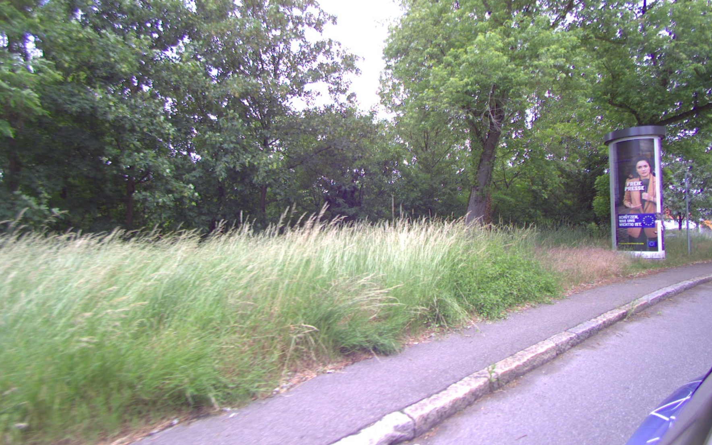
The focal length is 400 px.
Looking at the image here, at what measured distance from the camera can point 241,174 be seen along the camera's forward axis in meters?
13.5

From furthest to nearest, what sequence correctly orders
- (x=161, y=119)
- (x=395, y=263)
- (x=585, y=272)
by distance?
1. (x=161, y=119)
2. (x=585, y=272)
3. (x=395, y=263)

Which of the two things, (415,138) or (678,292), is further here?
(415,138)

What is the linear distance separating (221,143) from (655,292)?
11343 millimetres

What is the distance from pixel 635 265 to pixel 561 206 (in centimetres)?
1274

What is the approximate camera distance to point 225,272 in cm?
498

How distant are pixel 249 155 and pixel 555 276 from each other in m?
9.43

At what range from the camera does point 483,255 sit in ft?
22.3

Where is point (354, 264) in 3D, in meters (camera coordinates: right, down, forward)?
(-0.02, 0.62, 6.23)

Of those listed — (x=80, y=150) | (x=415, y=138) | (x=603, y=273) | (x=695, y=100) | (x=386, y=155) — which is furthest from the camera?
(x=415, y=138)

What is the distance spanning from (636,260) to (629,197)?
77.4 inches

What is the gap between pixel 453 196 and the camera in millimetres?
24477

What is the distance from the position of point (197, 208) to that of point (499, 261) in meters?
10.6

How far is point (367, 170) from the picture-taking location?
21.9 meters

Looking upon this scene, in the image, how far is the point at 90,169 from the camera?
36.3 feet

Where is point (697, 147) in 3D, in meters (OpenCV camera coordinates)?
(13.24, -2.79, 15.93)

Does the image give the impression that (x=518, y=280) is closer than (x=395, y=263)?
No

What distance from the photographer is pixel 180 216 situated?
1380cm

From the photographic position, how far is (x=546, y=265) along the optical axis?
8.07m

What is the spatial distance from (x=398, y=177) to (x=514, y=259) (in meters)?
20.4

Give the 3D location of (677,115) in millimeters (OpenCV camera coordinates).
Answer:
(11871, -3818, 15126)

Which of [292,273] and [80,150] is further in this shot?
[80,150]

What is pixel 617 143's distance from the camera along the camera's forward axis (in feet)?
42.9
